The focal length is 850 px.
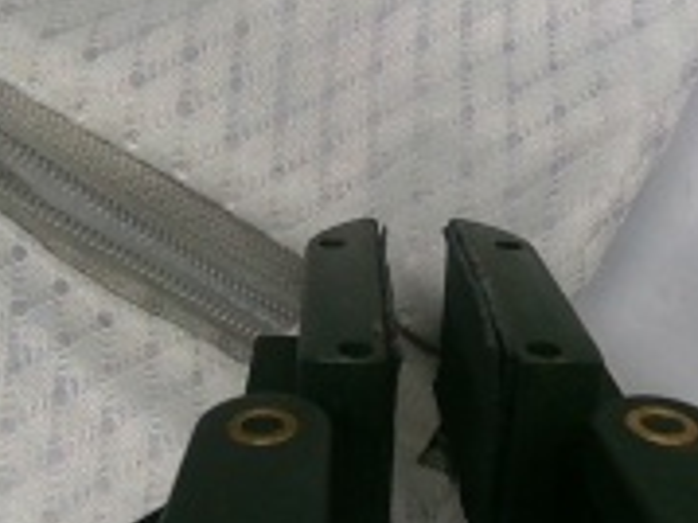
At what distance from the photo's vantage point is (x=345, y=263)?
0.088 m

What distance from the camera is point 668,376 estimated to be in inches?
4.48

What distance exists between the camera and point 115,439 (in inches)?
3.73

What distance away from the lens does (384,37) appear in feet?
0.425

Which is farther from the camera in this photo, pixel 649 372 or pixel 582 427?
pixel 649 372

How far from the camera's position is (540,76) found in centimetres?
12.6

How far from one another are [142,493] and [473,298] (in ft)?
0.140

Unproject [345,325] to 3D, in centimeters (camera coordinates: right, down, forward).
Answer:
(0.0, 0.6, 7.8)

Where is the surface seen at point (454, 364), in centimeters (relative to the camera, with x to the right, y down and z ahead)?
(1.1, 1.1, 8.9)

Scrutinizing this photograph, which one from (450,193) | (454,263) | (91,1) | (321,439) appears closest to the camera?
(321,439)

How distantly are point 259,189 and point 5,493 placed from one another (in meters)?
0.047

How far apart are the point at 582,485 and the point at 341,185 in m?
0.057

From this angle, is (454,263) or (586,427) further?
(454,263)

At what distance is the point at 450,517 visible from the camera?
0.307 ft

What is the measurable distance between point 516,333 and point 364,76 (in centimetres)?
6.4

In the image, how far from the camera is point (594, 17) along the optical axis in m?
0.130

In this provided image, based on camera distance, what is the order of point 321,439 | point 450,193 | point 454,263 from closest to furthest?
point 321,439, point 454,263, point 450,193

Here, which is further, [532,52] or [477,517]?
[532,52]

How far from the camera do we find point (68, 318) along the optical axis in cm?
10.0

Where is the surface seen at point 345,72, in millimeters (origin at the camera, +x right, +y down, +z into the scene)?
(-1, -28, 127)

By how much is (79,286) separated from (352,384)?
1.80 inches

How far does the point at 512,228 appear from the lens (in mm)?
109

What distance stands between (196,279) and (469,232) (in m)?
0.033
